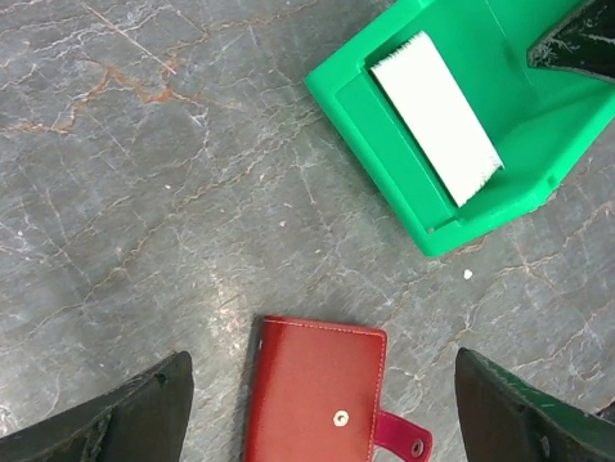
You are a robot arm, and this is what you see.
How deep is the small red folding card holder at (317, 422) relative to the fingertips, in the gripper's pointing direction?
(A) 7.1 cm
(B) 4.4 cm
(B) 4.4 cm
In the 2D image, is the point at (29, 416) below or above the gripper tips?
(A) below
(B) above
(A) below
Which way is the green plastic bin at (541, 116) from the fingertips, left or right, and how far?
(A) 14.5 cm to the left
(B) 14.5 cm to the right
(B) 14.5 cm to the right
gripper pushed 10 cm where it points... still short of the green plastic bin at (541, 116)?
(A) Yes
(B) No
(A) Yes
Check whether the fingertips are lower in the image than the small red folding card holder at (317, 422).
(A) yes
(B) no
(B) no
